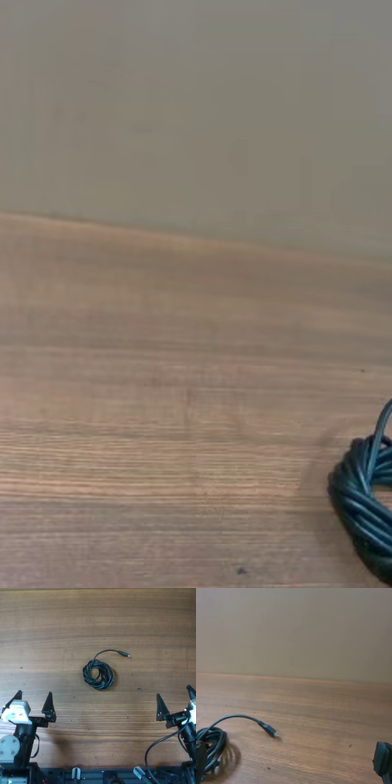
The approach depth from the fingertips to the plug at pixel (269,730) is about 8.9 inches.
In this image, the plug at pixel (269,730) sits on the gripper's left.
